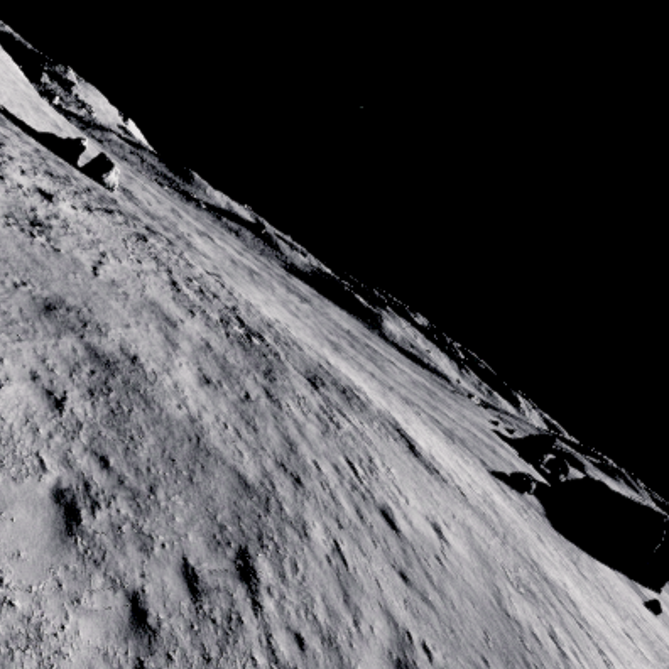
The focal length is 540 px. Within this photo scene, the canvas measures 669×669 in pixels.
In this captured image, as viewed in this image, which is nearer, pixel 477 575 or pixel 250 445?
pixel 250 445

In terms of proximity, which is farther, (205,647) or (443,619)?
(443,619)

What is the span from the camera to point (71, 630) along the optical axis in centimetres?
648

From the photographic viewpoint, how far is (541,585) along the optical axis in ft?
70.2

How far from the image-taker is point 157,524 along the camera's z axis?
881cm

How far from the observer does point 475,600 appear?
49.0 ft

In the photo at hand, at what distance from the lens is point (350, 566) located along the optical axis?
11592mm

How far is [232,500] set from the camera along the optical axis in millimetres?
10594

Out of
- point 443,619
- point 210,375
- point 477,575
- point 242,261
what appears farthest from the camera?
point 242,261

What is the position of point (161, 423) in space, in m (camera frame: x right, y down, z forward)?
(-3.37, 1.72, 11.17)

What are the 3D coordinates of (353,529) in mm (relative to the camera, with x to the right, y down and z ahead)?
(528, 4626, 13274)

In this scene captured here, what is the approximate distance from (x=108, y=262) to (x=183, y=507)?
1142 centimetres

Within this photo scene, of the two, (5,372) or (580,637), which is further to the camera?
(580,637)

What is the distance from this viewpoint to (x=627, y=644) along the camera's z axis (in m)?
25.9

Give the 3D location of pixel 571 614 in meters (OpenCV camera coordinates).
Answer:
(9.63, 11.19, 21.83)

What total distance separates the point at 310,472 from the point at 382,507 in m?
2.91

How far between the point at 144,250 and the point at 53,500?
58.0 ft

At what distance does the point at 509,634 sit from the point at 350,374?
839 inches

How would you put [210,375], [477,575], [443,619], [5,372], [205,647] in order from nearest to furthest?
[205,647] → [5,372] → [443,619] → [210,375] → [477,575]

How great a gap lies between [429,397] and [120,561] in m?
63.8

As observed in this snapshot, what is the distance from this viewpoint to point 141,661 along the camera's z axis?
22.3 ft

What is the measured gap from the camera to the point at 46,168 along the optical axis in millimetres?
26340

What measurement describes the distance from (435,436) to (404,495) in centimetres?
1920
